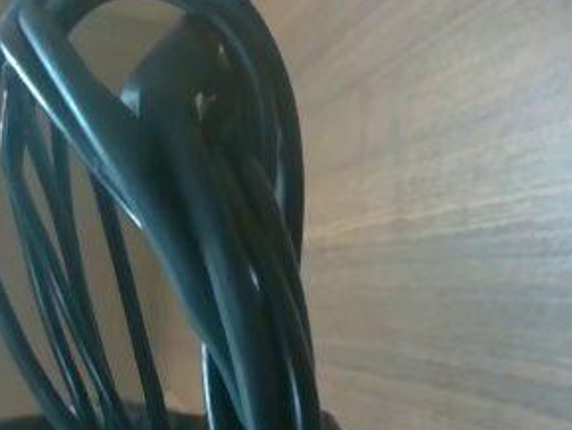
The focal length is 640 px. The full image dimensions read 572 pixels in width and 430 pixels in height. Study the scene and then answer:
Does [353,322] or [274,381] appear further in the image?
[353,322]

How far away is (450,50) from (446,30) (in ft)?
0.042

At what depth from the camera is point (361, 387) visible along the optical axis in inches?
15.66

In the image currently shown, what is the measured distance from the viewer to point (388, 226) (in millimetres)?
380

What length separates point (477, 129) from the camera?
31.2 cm

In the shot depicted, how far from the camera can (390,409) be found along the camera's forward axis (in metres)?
0.366

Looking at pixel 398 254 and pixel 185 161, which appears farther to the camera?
pixel 398 254

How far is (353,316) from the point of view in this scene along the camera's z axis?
0.411 meters

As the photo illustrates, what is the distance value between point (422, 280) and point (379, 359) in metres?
0.064

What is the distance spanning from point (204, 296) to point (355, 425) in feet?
1.146

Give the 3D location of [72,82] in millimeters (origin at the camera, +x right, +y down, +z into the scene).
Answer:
(-28, -17, 83)

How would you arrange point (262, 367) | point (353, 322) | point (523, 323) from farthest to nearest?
point (353, 322), point (523, 323), point (262, 367)

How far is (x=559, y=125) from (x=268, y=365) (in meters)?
0.229

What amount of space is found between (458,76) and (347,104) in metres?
0.119

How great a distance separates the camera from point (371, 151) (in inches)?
15.98

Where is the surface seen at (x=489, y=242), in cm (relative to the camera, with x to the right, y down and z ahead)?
(9.4, 1.3, 29.9)

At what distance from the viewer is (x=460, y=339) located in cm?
31.5

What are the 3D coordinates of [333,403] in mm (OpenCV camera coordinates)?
(32, 125, 430)

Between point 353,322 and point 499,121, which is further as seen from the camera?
point 353,322

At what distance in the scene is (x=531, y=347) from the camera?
0.889ft

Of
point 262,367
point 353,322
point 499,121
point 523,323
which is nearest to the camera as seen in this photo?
point 262,367

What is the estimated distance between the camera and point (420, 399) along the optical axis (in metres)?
0.341

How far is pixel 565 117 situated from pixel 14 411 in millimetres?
845
